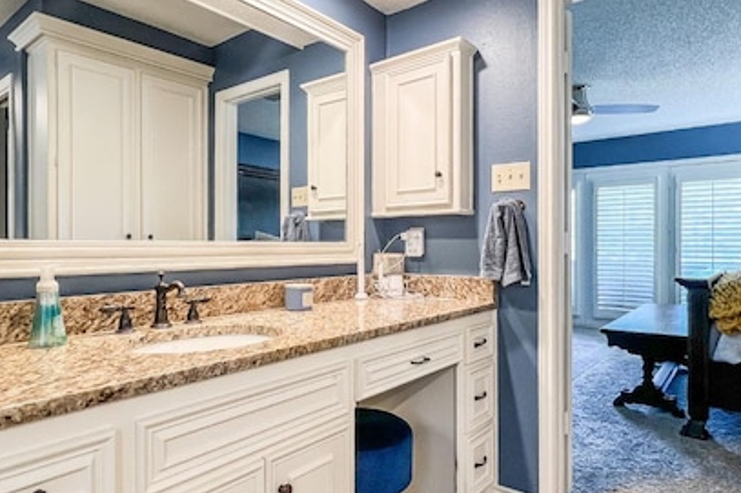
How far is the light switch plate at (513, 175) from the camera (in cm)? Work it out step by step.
Edge pixels: (490, 177), (531, 177)
True size: about 17.7 cm
Size in the image = 531 - 490 = 41 px
Focal length: about 500 px
Distance = focal length * true size / size in the image = 500 * 17.7 / 41 = 215.9 cm
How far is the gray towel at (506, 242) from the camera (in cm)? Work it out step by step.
Edge pixels: (506, 198), (506, 286)
True size: about 37.3 cm
Size in the image = 286 - 198 = 88 px
Distance = focal length * true size / size in the image = 500 * 37.3 / 88 = 211.9 cm
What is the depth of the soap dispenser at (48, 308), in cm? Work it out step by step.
Edge pixels: (48, 268), (48, 347)
True size: about 19.6 cm
Size in the image = 347 - 268 = 79 px
Distance = focal length * true size / size in the image = 500 * 19.6 / 79 = 124.1 cm
